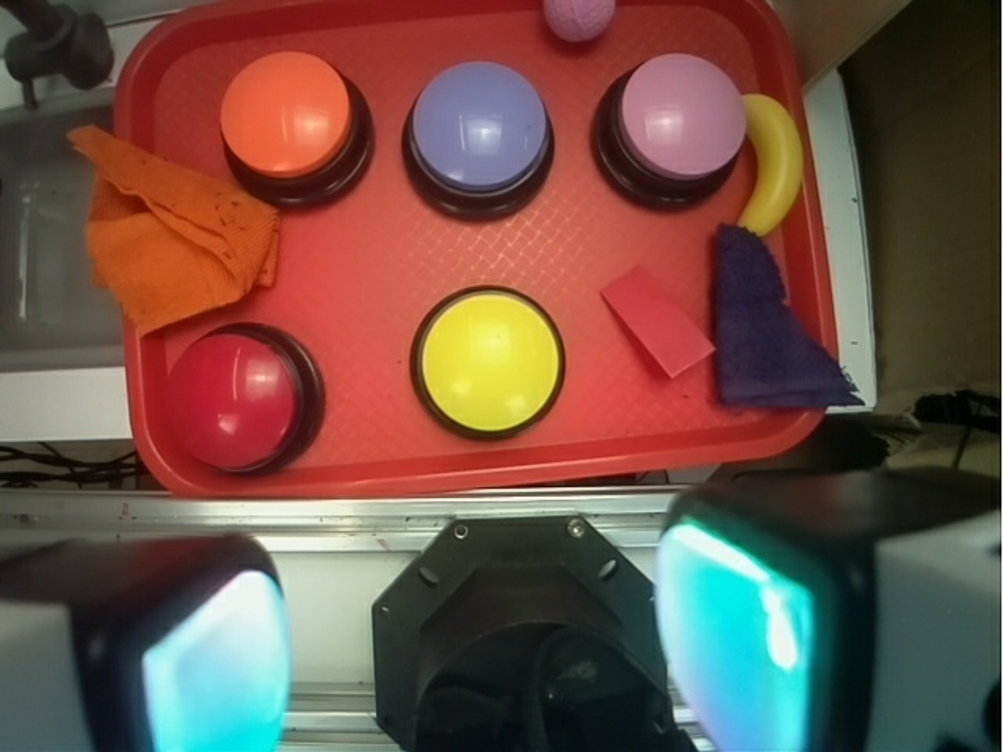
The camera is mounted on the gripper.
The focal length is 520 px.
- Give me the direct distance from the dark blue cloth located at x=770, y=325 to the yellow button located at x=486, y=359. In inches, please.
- 6.5 inches
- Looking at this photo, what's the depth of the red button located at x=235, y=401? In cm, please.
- 27.6 centimeters
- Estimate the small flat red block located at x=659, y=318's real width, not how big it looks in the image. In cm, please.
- 3.2 centimeters
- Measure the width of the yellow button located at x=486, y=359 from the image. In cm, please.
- 8.2 centimeters
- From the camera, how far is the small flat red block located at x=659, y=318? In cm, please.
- 29.3 centimeters
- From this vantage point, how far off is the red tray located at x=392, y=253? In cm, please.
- 30.9 centimeters
